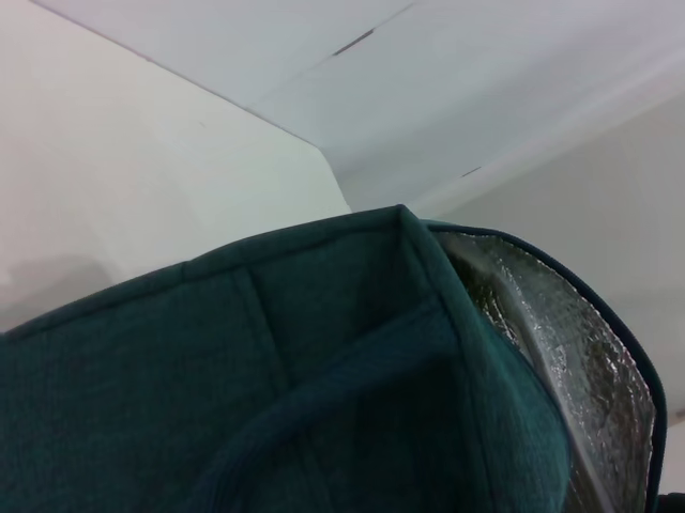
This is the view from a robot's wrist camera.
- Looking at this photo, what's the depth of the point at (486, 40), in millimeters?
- Approx. 703 millimeters
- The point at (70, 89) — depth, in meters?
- Approx. 0.393 meters
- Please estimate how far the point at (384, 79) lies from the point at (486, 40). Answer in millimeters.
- Approx. 116 millimeters
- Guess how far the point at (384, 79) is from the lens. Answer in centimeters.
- Approx. 70.2 centimeters
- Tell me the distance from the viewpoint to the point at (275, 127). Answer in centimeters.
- Approx. 70.5 centimeters
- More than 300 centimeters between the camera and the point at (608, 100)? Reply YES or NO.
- NO
